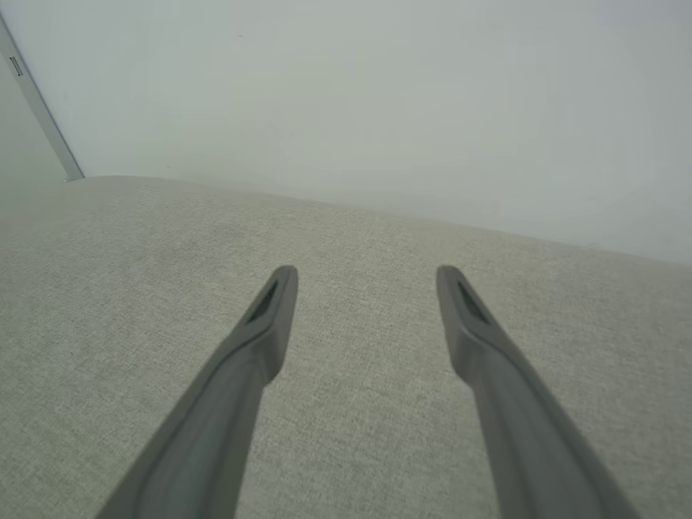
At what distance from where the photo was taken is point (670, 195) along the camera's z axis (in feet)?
1.23

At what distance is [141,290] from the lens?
285mm

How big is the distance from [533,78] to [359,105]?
216 millimetres

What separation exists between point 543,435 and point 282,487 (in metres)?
0.14

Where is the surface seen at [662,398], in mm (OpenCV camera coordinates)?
(169, 74, 175)

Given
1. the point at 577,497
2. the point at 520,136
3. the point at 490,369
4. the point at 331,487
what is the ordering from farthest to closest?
the point at 520,136 > the point at 331,487 > the point at 490,369 > the point at 577,497

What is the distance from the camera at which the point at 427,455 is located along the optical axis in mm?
165

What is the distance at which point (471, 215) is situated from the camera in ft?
1.62

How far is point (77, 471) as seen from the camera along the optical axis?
17.7cm

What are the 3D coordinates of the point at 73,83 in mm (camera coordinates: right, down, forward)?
(-554, -359, 719)

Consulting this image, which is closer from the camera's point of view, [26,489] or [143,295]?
[26,489]

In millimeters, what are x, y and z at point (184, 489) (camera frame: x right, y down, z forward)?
(-25, 35, 54)

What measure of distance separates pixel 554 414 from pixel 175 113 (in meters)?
0.73

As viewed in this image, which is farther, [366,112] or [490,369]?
[366,112]

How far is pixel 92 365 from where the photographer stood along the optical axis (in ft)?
0.75

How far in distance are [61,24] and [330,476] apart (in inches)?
34.80

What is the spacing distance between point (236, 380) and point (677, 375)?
0.24 m

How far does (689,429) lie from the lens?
0.526 ft

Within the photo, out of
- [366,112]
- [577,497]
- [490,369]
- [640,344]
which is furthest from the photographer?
[366,112]

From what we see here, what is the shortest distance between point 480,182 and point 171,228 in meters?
0.38

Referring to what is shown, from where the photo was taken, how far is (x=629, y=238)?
1.368 feet

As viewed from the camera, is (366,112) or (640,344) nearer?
(640,344)

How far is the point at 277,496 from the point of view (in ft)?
0.52
